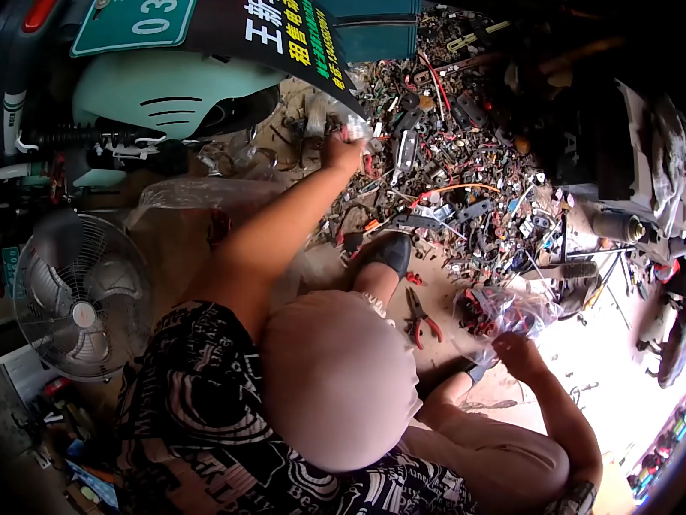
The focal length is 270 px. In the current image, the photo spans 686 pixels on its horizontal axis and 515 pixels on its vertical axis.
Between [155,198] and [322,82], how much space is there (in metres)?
0.26

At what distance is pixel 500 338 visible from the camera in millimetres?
433

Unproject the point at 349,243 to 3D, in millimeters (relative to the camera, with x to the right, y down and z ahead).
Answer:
(14, -29, 562)

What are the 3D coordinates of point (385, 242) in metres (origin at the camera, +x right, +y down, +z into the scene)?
(0.086, -0.031, 0.534)

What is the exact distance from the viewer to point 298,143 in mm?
545

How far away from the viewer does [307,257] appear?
56.3cm

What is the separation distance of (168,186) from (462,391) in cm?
71.2

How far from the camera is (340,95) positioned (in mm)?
247

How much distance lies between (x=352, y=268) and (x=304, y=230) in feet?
0.79

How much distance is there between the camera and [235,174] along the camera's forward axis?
0.54m

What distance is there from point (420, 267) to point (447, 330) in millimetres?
163

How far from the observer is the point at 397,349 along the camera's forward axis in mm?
169

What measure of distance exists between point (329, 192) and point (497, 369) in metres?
0.60

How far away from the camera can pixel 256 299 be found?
0.24 metres

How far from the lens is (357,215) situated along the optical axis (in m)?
0.56

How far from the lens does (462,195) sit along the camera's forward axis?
1.578 ft

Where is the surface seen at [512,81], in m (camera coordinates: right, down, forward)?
(0.374, -0.371, 0.386)
